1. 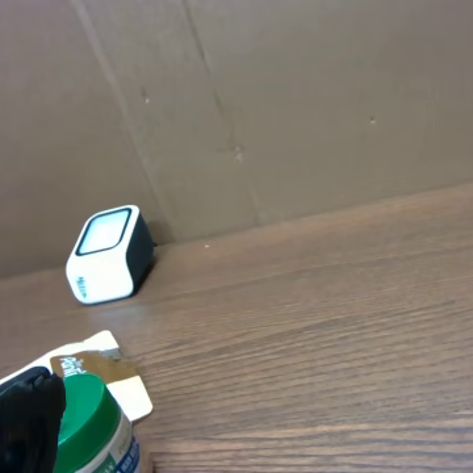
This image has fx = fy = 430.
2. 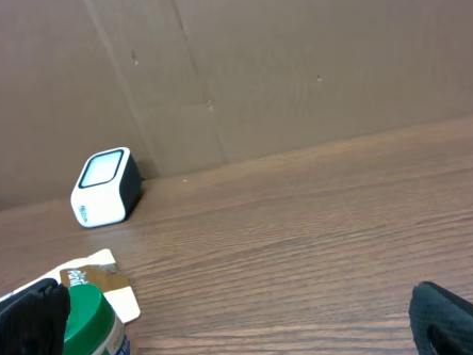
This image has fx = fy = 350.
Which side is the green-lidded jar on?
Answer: left
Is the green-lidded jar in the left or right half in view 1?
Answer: left
